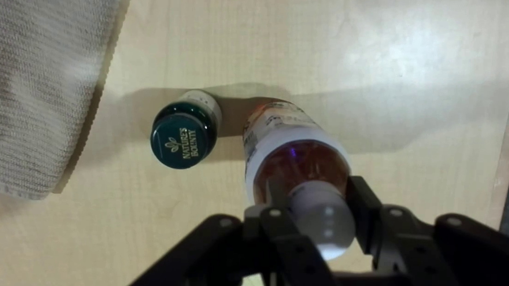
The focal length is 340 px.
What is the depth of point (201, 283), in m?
0.098
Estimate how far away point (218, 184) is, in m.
0.367
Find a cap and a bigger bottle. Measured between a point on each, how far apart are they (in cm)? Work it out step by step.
Cap: pixel (179, 142), depth ≈ 23.7 cm
Bigger bottle: pixel (292, 151), depth ≈ 19.2 cm
Offset in the image plane ≈ 7.5 cm
Depth offset = 23.7 − 19.2 = 4.5 cm
Distance = √(offset in the image plane² + depth offset²) = √(7.5² + 4.5²) = 8.7 cm
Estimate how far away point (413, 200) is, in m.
0.383
